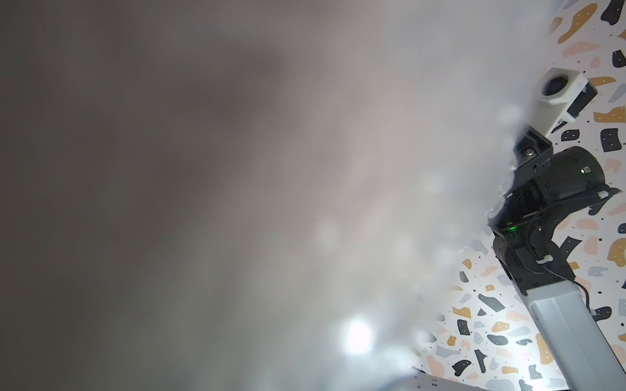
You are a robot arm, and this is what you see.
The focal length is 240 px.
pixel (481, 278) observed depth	25 inches.
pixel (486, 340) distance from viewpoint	26 inches.
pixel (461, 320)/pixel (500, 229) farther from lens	Pixel (461, 320).
